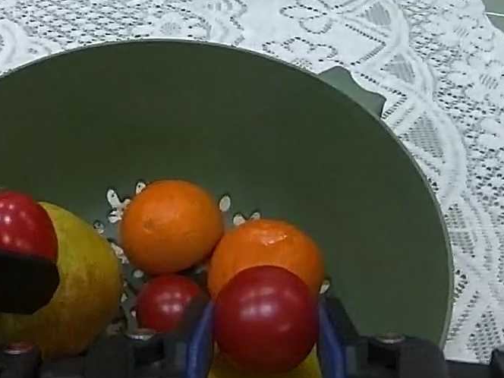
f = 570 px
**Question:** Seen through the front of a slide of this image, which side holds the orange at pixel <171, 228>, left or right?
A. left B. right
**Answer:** A

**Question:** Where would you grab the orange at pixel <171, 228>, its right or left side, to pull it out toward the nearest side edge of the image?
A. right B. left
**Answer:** B

